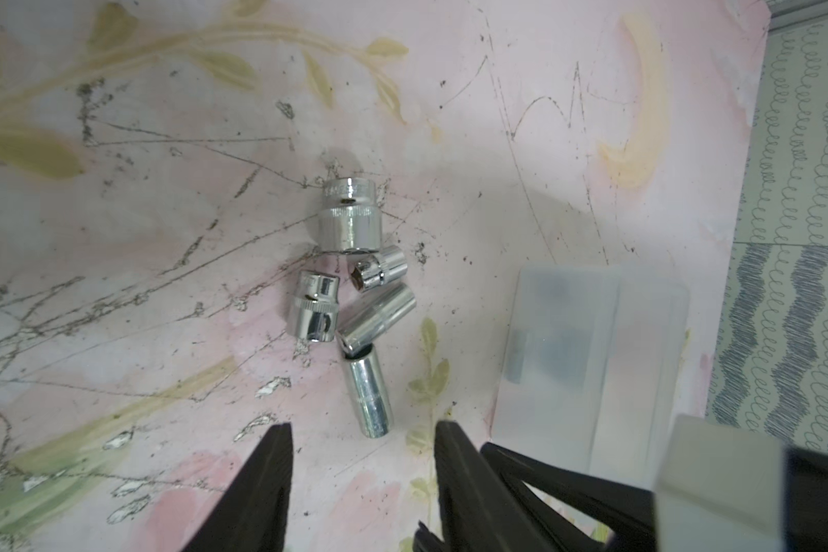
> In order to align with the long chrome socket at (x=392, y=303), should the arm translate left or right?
right
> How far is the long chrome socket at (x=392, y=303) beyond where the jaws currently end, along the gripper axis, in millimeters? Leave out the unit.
98
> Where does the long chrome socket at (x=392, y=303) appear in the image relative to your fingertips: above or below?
above
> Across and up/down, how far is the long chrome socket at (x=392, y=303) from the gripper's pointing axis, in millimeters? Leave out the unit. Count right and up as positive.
(16, -26)
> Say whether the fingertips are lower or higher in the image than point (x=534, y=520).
higher
